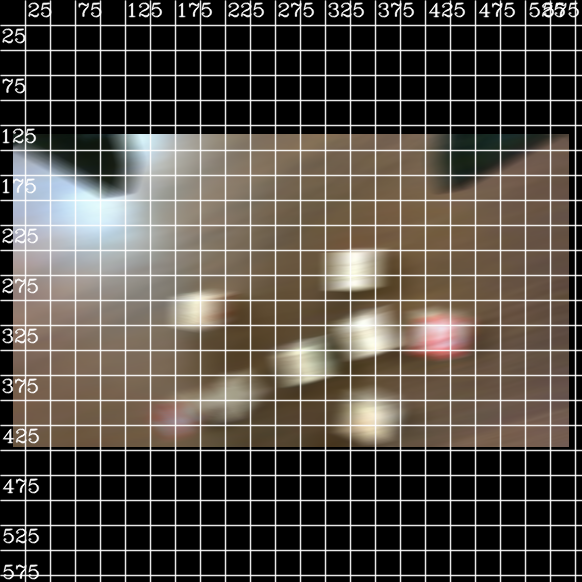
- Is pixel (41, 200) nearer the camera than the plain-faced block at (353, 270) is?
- No.
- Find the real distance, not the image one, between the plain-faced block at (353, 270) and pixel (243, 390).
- 6.0 in or so.
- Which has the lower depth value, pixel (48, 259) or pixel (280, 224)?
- It looks like pixel (280, 224) is nearer.
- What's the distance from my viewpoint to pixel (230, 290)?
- Close to 12.1 in.
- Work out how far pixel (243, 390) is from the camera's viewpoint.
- Pixel (243, 390) sits about 11.7 in away.
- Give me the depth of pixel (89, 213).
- Around 13.0 in.
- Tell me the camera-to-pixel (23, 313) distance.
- The depth is 14.5 in.
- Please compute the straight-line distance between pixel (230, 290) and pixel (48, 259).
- I get 8.9 in.
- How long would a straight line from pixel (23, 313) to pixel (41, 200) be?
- It comes to 5.5 in.
